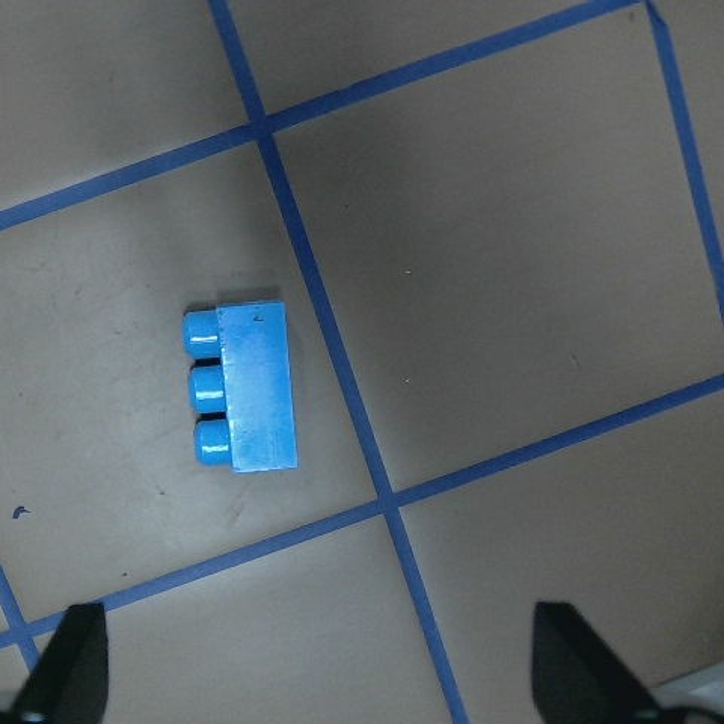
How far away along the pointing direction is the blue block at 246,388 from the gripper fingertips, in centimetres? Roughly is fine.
around 23 centimetres

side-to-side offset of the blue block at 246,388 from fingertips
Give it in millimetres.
27 millimetres left

